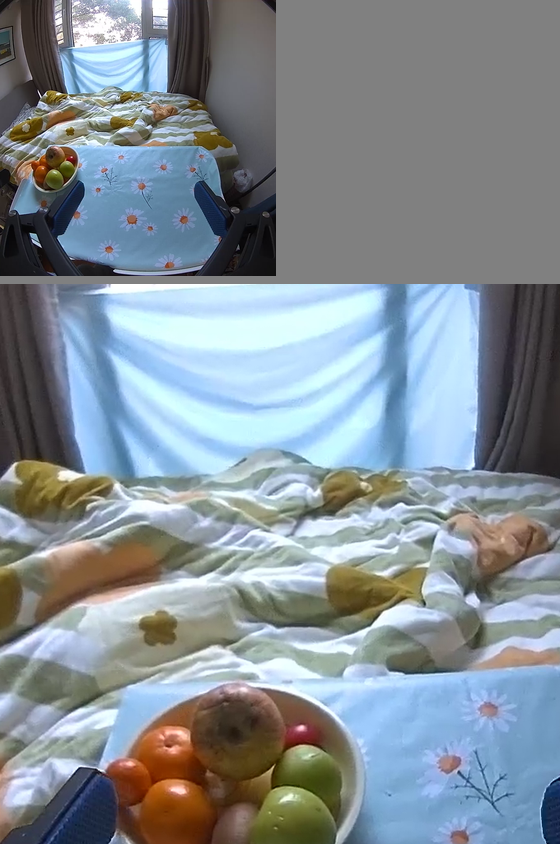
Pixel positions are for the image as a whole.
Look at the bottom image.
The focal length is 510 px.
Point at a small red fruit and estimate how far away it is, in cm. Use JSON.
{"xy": [300, 735], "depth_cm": 41.4}
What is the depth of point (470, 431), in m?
1.58
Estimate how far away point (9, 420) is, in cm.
119.6
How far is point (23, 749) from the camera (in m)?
0.67
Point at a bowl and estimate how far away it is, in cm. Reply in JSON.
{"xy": [348, 739], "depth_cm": 40.0}
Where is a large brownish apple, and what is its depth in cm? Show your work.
Position in the image: (239, 729)
Endpoints: (218, 688), (257, 776)
Size in the image = sqrt((257 - 218)^2 + (776 - 688)^2) = 96 px
Physical size ≈ 7.0 cm
Distance = focal length * physical size / size in the image = 510 * 7.0 / 96 = 37.2 cm
